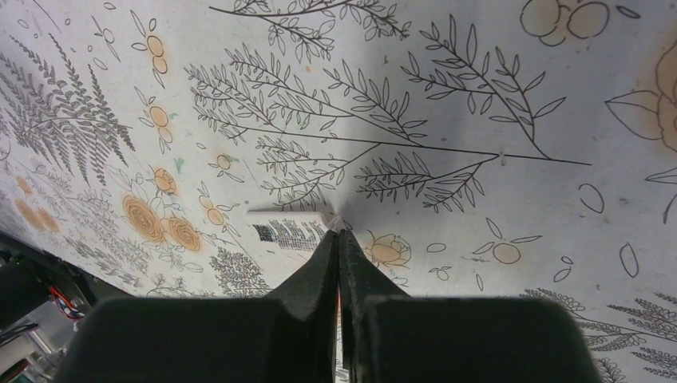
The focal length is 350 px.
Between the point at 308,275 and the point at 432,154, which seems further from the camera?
the point at 432,154

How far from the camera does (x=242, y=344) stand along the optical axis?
0.101 ft

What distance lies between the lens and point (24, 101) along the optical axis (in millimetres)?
235

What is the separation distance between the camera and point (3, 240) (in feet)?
1.406

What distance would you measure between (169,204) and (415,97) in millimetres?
171

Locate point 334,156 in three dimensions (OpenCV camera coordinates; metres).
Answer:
(-0.003, -0.015, 0.138)

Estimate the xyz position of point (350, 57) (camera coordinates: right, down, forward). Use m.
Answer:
(0.003, -0.046, 0.114)

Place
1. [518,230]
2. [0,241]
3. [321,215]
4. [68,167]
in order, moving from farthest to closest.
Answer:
[0,241]
[68,167]
[321,215]
[518,230]

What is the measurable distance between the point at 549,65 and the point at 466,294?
0.091 metres

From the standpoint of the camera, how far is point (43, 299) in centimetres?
41.3

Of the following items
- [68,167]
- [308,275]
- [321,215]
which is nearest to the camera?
[308,275]

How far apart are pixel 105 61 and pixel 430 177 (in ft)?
0.560

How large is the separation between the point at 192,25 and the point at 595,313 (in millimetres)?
186

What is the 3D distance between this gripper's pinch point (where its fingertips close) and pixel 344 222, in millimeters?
8

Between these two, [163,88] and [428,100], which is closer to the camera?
[428,100]

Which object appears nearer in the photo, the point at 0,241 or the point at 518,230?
the point at 518,230

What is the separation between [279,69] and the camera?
0.129 m

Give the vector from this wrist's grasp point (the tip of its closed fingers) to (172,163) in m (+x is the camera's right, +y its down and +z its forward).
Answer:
(-0.094, -0.036, 0.042)

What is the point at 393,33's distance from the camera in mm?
105

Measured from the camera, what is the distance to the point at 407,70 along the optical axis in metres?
0.108

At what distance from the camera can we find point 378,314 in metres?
0.034

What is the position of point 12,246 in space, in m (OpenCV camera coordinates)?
(-0.405, 0.063, 0.420)

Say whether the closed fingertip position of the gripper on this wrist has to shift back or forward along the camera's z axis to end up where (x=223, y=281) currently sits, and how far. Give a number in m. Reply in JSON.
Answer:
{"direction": "forward", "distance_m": 0.082}

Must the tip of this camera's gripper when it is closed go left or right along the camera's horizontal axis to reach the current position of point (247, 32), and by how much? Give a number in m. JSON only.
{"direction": "left", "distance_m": 0.034}

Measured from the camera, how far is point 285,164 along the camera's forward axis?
15.2 cm

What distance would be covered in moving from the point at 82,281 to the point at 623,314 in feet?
1.527

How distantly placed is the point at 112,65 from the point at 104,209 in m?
0.135
